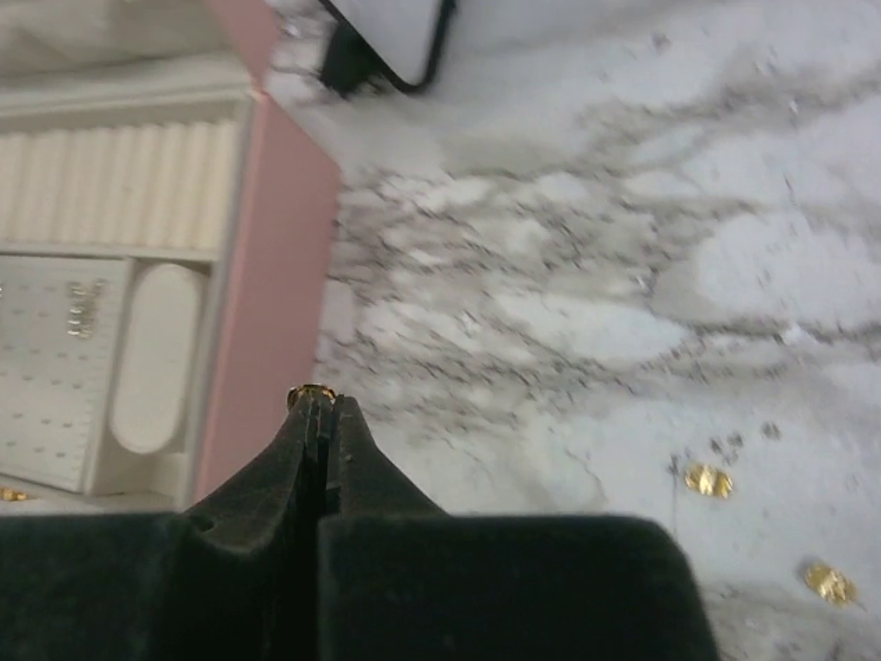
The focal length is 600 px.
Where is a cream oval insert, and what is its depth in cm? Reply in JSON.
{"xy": [149, 410], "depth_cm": 22.1}
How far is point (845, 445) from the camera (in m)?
0.211
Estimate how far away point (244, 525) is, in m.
0.072
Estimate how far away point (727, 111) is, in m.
0.242
